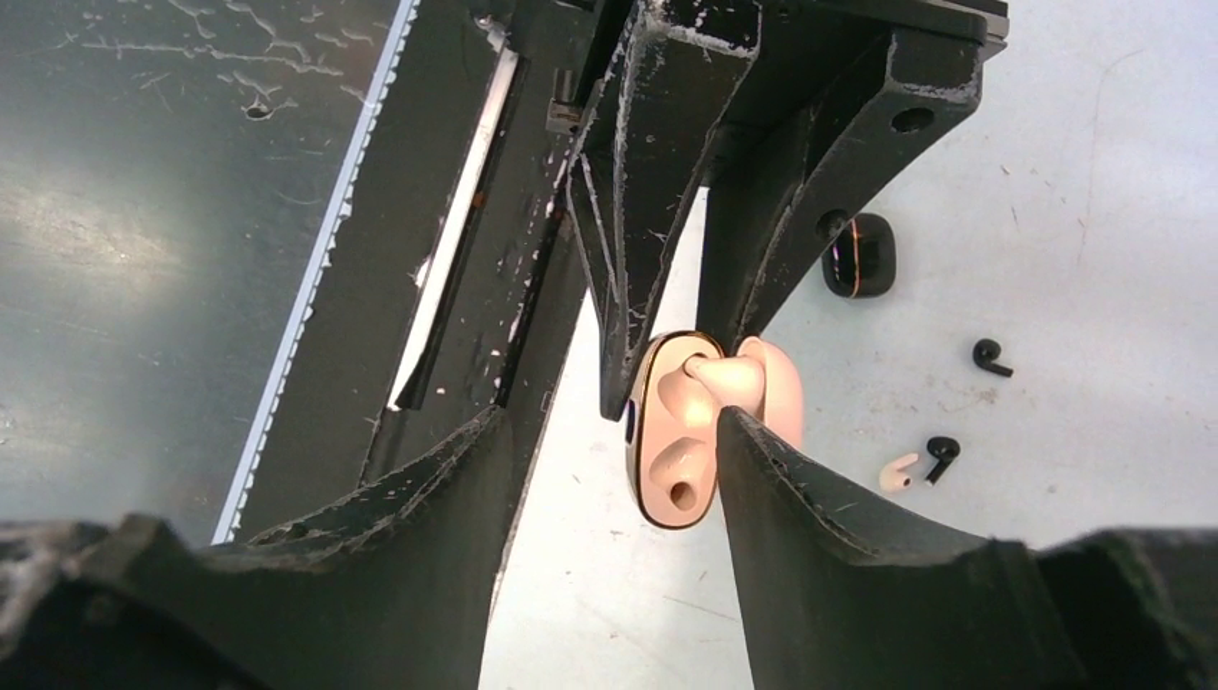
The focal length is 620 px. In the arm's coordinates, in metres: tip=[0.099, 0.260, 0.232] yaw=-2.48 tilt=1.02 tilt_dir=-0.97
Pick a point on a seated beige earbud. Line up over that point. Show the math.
Seated beige earbud: at (691, 381)
Spot straight below the gripper: (580, 425)
Offset right in the image ≈ 0.022 m
Offset up in the image ≈ 0.011 m
Image right, in the arm's axes = (cos(yaw), sin(yaw)) = (cos(-2.48), sin(-2.48)) = (-0.789, -0.614)
Image up, in the arm's axes = (-sin(yaw), cos(yaw)) = (0.614, -0.789)
Move = offset right · image right + offset up · image up = 0.022 · (-0.789, -0.614) + 0.011 · (0.614, -0.789) = (-0.011, -0.022) m
Target = tip + move = (0.099, 0.260) + (-0.011, -0.022) = (0.088, 0.238) m
Length of the move = √((-0.011)² + (-0.022)²) = 0.025 m
Lined up before moving (within 0.02 m)? 0.025 ≥ 0.02, so no
